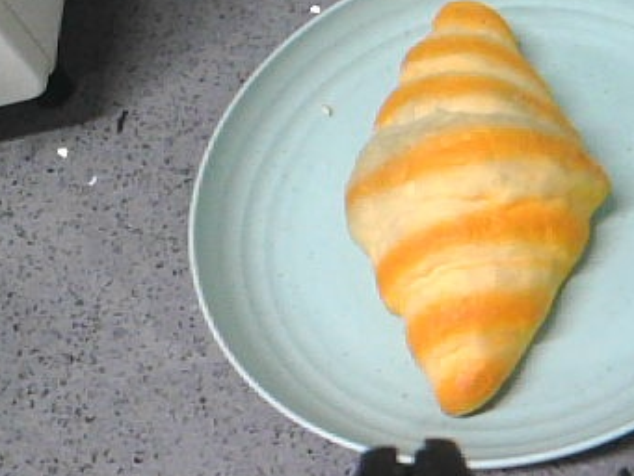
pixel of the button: not in view
point 441,198 depth from viewpoint: 27.0 centimetres
closer to camera (point 231,198 vs the bread at 476,201): the bread at 476,201
